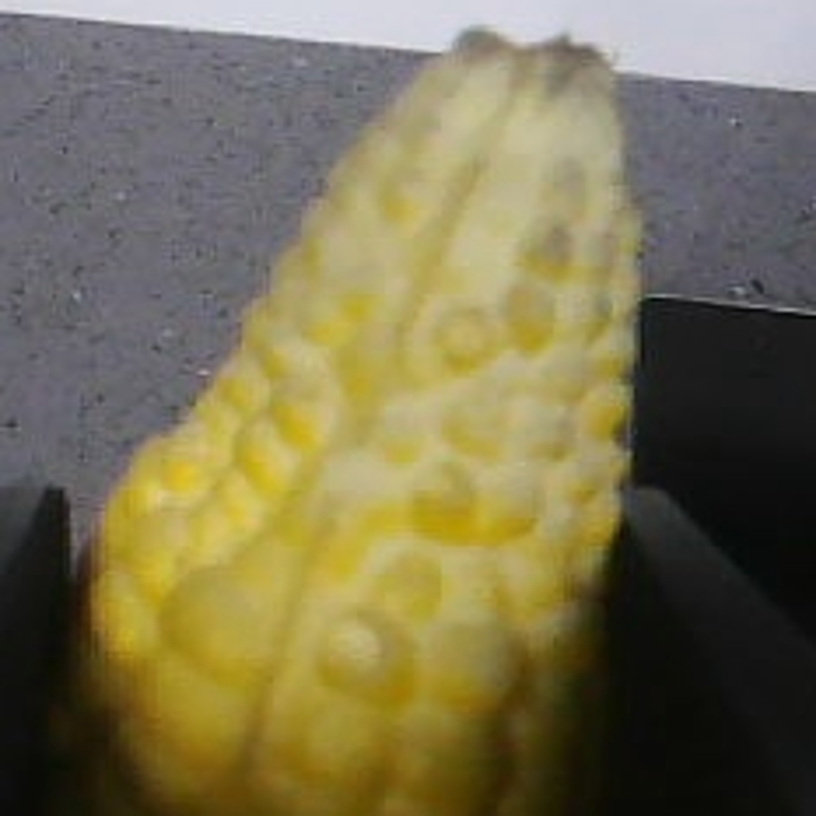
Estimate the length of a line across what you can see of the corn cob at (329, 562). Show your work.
Physical span ≈ 3.1 cm
Edges: (95, 542), (597, 585)
Apparent span = √((597 - 95)² + (585 - 542)²) = 504 px
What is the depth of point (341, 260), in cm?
10.9
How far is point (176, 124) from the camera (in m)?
0.628
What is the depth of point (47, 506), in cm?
11.1
